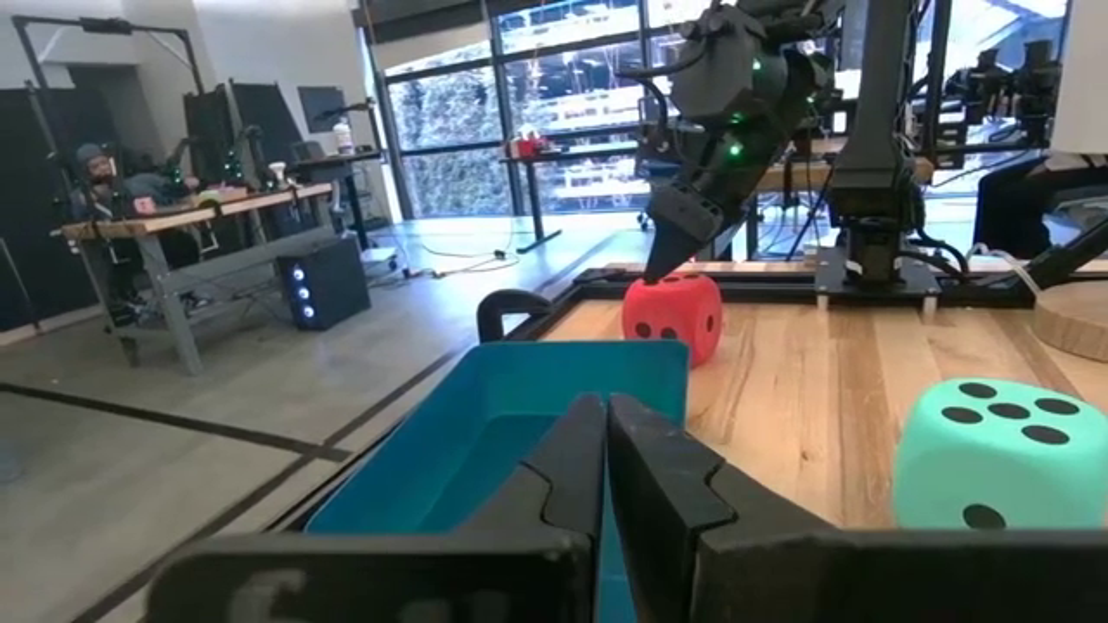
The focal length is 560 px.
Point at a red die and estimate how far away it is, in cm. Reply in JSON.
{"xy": [676, 308], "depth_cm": 53.8}
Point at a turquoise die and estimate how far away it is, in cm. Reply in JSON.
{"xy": [1001, 450], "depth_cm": 25.9}
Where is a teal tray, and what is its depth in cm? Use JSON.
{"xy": [447, 457], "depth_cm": 42.6}
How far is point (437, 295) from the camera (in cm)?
393.9
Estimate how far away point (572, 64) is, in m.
4.534
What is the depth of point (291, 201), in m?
3.455
